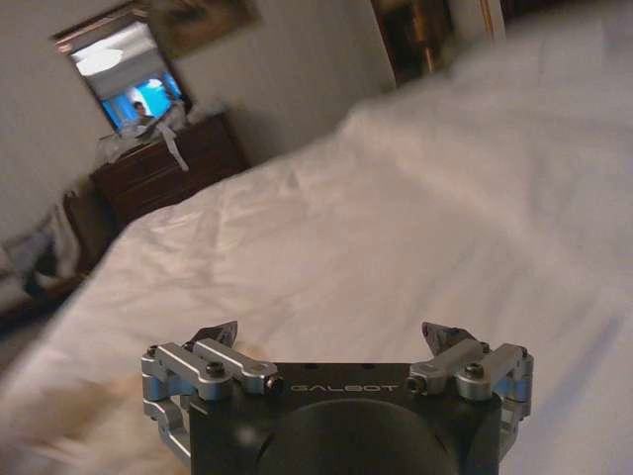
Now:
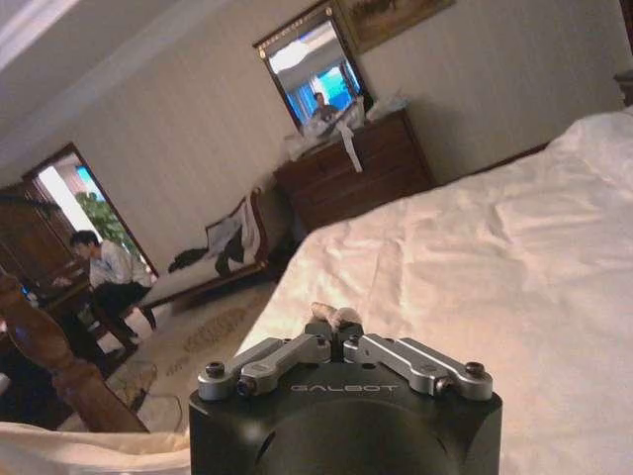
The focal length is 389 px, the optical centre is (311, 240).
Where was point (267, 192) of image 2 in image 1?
[83, 196]
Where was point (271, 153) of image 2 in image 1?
[85, 158]
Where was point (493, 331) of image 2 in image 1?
[284, 241]
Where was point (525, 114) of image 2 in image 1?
[327, 120]
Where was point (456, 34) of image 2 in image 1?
[264, 47]
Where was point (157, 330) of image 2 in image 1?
out of view
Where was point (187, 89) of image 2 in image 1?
out of view
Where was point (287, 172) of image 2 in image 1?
[105, 175]
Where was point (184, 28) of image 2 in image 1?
out of view
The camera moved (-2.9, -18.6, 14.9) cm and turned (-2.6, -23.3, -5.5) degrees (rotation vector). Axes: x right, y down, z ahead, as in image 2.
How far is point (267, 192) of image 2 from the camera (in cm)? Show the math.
Same point in image 1: (83, 196)
Lens distortion: small
With the camera's turn undone = (83, 196) rotated by (2.6, 23.3, 5.5) degrees = (267, 173)
Shift in y = 173 - 192 = -19 px
Pixels from centre = 173 - 240 = -67 px
Depth = (focal length * move down - pixels from centre * move ahead) / shift = (389 * (-18.6) - (-67) * 14.9) / (-19) = (-7235.4 - (-998.3)) / (-19) = -6237.1 / (-19) = 328.3 cm
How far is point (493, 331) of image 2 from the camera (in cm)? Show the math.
Same point in image 1: (284, 241)
Lens distortion: small
With the camera's turn undone = (284, 241) rotated by (2.6, 23.3, 5.5) degrees = (448, 228)
Shift in y = 228 - 331 = -103 px
Pixels from centre = 228 - 240 = -12 px
Depth = (focal length * move down - pixels from centre * move ahead) / shift = (389 * (-18.6) - (-12) * 14.9) / (-103) = (-7235.4 - (-178.8)) / (-103) = -7056.6 / (-103) = 68.5 cm
